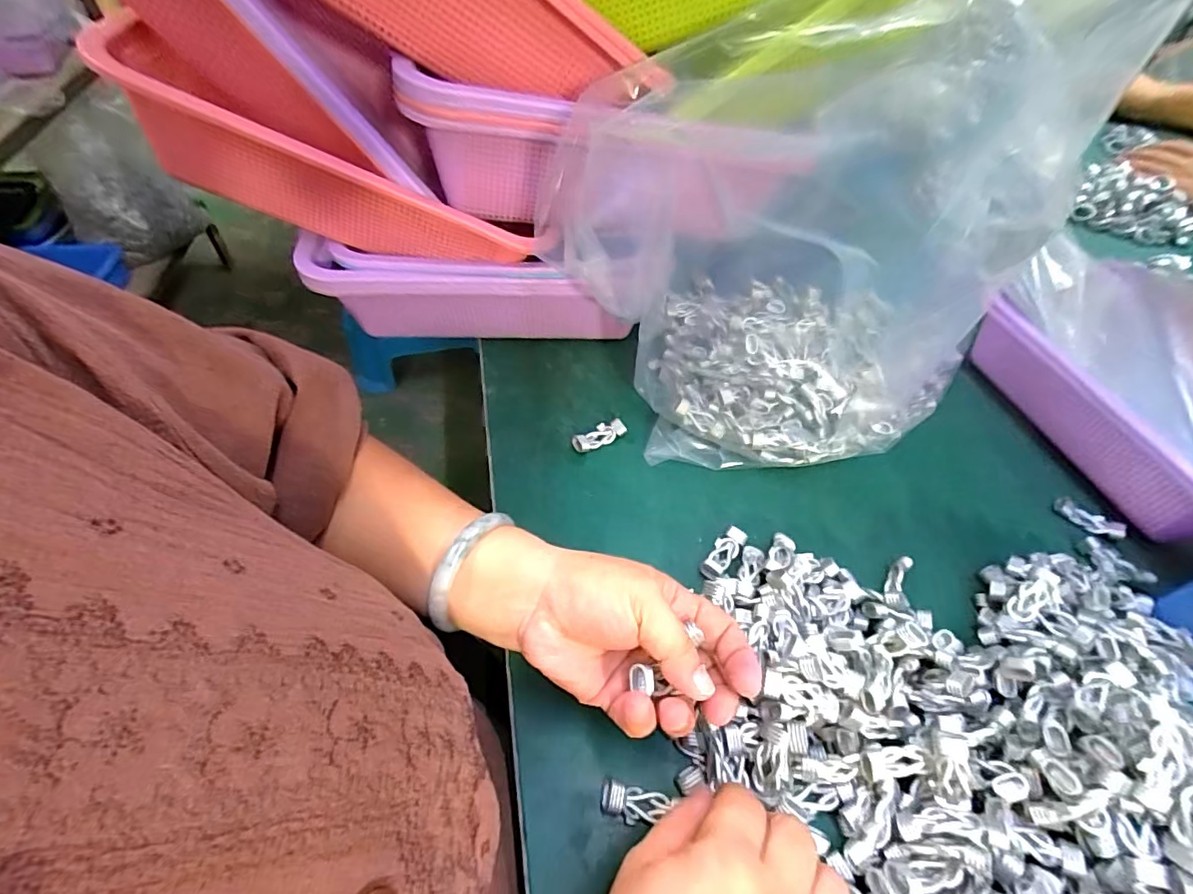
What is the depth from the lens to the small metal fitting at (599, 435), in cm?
42.7
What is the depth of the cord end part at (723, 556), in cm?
36.9
